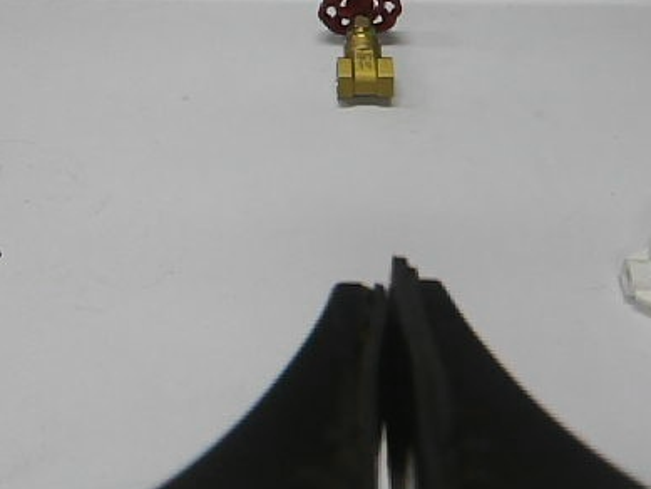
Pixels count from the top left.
Along the camera's viewing axis, the spot at pixel (x=559, y=164) is 46 cm out.
The image puts the spot at pixel (x=215, y=380) at a depth of 38 cm.
Of the spot at pixel (x=101, y=67) and the spot at pixel (x=148, y=241), the one sitting further away is the spot at pixel (x=101, y=67).
Seen from the camera, the spot at pixel (x=302, y=166) lies at a depth of 46 cm.
